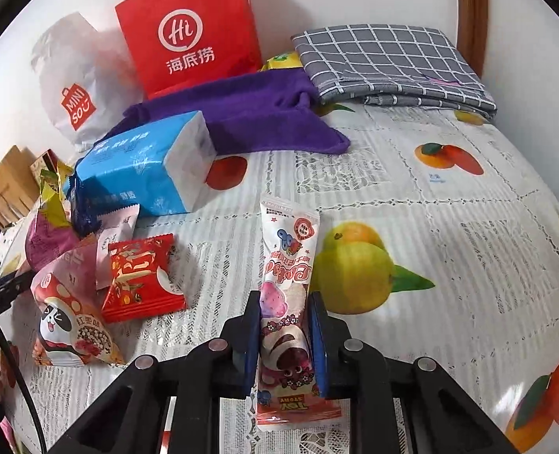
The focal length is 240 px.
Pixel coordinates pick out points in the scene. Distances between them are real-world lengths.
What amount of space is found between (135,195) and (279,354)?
0.172 metres

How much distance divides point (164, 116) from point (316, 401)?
464 millimetres

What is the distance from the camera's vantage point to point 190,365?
2.53 inches

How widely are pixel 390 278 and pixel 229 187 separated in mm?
148

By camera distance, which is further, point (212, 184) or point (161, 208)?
point (212, 184)

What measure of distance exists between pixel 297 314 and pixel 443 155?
21.7 cm

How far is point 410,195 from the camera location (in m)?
0.170

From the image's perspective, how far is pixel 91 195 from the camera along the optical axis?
0.184m

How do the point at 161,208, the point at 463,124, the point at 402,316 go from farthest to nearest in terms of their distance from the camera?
the point at 463,124, the point at 161,208, the point at 402,316

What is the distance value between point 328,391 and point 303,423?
0.124 feet

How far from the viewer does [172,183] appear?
0.172 metres

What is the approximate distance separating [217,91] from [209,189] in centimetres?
26.4

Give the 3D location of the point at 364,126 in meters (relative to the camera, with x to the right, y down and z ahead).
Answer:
(0.096, -0.114, 0.248)

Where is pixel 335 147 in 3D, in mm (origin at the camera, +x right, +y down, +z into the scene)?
(51, -73, 210)

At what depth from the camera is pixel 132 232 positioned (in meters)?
0.177

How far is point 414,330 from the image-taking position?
10.6 cm

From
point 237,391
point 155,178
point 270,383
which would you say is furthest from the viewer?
point 155,178

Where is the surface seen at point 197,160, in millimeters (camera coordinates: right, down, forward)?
(-74, -60, 205)

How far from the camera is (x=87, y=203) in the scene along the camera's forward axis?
16.9 centimetres

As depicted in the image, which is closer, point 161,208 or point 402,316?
point 402,316

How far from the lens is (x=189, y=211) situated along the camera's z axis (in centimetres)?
19.4

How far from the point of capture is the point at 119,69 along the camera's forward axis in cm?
33.6

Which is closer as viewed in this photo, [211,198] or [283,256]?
[283,256]
